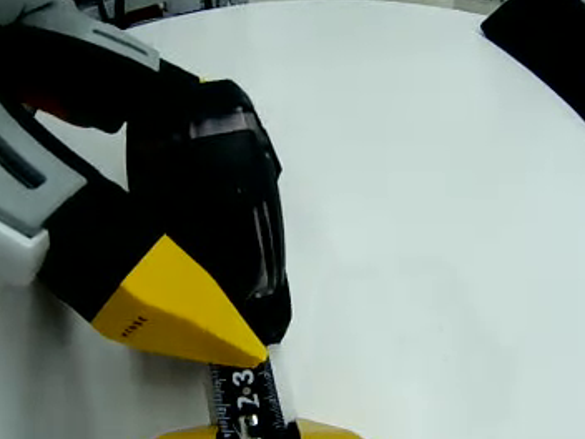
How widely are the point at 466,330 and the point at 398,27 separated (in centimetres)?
36.7

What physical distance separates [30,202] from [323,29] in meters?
0.364

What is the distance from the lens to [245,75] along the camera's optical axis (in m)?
0.274

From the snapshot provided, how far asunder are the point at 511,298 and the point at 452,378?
0.185 feet

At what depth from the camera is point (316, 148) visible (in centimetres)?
21.3

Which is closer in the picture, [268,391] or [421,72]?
[268,391]

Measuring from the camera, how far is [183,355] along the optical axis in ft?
0.294

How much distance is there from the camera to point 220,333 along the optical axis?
8.6 cm

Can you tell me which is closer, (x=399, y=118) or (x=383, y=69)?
(x=399, y=118)

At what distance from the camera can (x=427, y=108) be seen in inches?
9.91

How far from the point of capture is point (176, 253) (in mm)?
84

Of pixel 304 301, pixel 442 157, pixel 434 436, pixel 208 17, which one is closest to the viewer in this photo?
pixel 434 436

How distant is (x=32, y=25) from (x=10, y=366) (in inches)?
6.04

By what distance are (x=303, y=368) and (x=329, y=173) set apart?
0.361 ft

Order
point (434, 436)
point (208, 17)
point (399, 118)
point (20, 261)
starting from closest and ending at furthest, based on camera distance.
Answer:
point (20, 261) < point (434, 436) < point (399, 118) < point (208, 17)

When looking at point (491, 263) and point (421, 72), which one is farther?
point (421, 72)

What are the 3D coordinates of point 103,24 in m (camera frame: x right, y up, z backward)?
(-0.078, 0.089, -0.122)

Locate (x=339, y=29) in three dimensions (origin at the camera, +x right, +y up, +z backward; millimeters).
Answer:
(58, 212, -351)

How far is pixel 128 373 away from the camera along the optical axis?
0.410 ft

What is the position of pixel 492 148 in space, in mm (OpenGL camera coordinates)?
(148, 55, -227)

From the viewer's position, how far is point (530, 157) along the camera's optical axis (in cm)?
22.7

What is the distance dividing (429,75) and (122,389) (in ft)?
1.084

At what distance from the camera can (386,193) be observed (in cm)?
19.2
